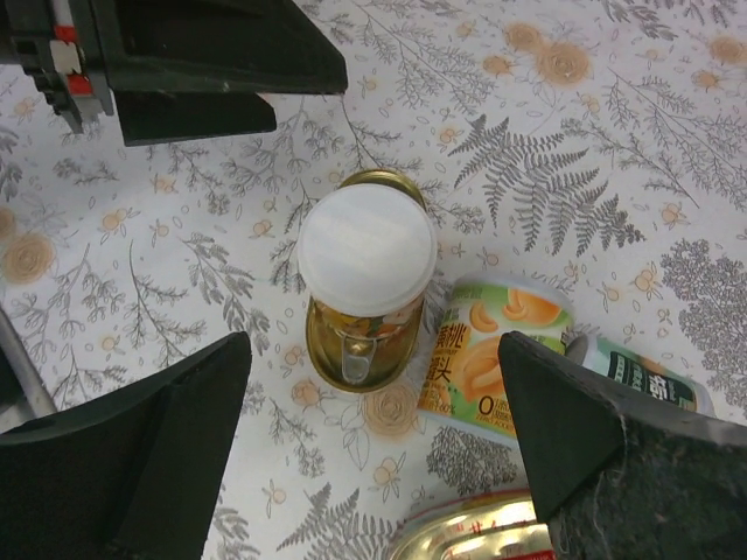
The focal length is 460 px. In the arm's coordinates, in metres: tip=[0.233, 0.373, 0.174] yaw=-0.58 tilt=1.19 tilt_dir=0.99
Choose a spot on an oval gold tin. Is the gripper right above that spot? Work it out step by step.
Oval gold tin: at (491, 525)
Spot straight below the gripper: (382, 382)
Offset right in the picture ≈ 0.058 m
Offset up in the picture ≈ -0.076 m
Picture right, in the arm's axes = (cos(yaw), sin(yaw)) = (cos(-0.58), sin(-0.58)) = (0.836, -0.548)
Picture up, in the arm's axes = (-sin(yaw), cos(yaw)) = (0.548, 0.836)
Move = offset right * picture right + offset up * picture up = 0.058 * (0.836, -0.548) + (-0.076) * (0.548, 0.836) = (0.007, -0.095) m
Goal = tip + move = (0.233, 0.373) + (0.007, -0.095) = (0.240, 0.278) m
Length of the move = sqrt(0.007^2 + (-0.095)^2) = 0.095 m
Lined up (within 0.02 m)? 0.095 >= 0.02, so no
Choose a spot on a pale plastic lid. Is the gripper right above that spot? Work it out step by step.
Pale plastic lid: at (367, 238)
Spot straight below the gripper: (382, 382)
Offset right in the picture ≈ -0.006 m
Offset up in the picture ≈ 0.058 m
Picture right, in the arm's axes = (cos(yaw), sin(yaw)) = (cos(-0.58), sin(-0.58)) = (0.836, -0.548)
Picture up, in the arm's axes = (-sin(yaw), cos(yaw)) = (0.548, 0.836)
Move = offset right * picture right + offset up * picture up = -0.006 * (0.836, -0.548) + 0.058 * (0.548, 0.836) = (0.027, 0.052) m
Goal = tip + move = (0.233, 0.373) + (0.027, 0.052) = (0.260, 0.425) m
Length of the move = sqrt(0.027^2 + 0.052^2) = 0.059 m
Lined up (within 0.02 m)? 0.059 >= 0.02, so no
